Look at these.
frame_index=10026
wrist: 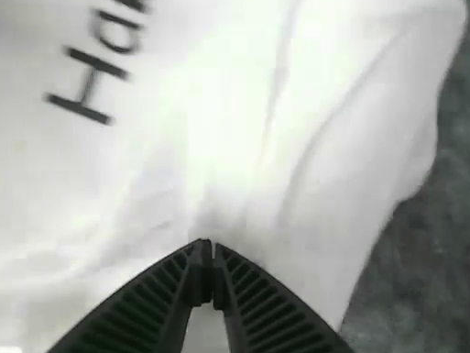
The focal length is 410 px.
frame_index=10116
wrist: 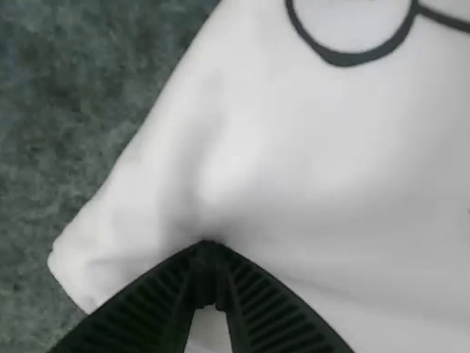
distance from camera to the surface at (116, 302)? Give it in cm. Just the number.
9.9
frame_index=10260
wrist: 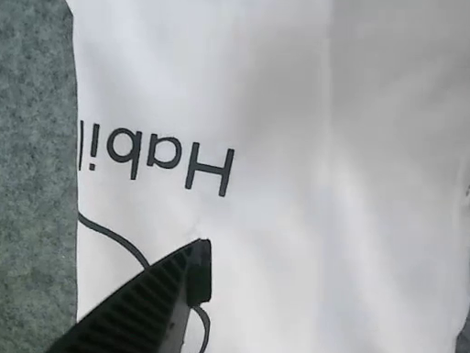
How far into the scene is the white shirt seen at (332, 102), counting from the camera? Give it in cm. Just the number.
16.1
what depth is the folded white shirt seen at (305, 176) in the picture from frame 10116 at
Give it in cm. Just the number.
11.2
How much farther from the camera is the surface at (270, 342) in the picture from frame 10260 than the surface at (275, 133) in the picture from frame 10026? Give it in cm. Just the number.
5.4
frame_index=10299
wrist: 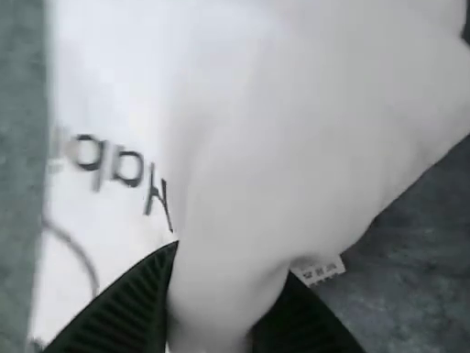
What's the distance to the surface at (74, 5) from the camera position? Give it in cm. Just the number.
16.9
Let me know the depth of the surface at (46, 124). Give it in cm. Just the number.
18.3
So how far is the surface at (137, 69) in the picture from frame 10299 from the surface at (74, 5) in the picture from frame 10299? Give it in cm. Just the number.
3.4
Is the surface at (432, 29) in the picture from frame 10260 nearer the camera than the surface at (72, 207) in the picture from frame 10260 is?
yes
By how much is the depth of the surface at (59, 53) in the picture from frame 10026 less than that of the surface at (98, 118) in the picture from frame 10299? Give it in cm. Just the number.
5.3
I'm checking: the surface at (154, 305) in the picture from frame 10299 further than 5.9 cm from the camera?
yes
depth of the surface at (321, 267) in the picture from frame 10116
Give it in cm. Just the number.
12.1
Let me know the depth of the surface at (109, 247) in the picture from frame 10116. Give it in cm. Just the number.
12.0
